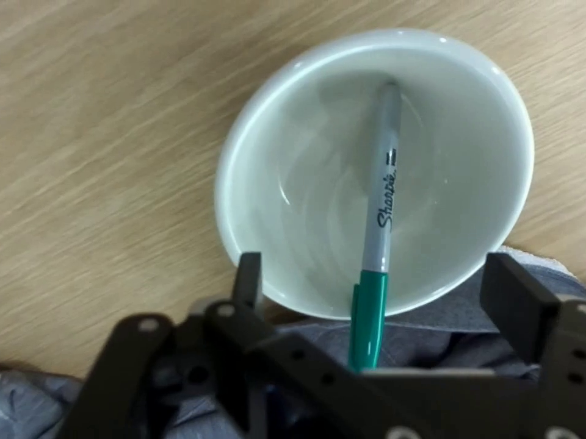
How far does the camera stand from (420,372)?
9.7 centimetres

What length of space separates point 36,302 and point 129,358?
0.667 ft

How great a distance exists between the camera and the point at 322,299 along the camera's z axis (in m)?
0.21

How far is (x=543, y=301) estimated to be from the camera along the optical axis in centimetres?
12.7

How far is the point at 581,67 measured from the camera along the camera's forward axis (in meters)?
0.23

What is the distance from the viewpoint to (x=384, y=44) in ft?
0.51

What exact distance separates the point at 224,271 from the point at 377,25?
0.16 m

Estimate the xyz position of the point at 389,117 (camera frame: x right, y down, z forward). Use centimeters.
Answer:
(4.4, -4.6, 20.4)

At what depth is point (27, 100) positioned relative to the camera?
0.666 ft

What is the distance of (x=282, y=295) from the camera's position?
20.2 cm

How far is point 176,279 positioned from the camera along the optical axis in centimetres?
26.6

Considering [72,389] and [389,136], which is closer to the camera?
[389,136]

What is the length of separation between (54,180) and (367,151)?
0.16m

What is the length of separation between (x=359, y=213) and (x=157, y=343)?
162 mm

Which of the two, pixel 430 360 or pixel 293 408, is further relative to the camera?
pixel 430 360

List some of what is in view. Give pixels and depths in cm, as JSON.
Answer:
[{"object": "marker", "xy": [378, 244], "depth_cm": 20.1}, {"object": "bowl", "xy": [309, 183], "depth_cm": 23.7}]

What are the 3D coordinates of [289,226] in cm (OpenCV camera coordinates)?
(-0.2, 0.4, 23.1)

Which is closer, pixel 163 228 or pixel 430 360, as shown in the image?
pixel 163 228
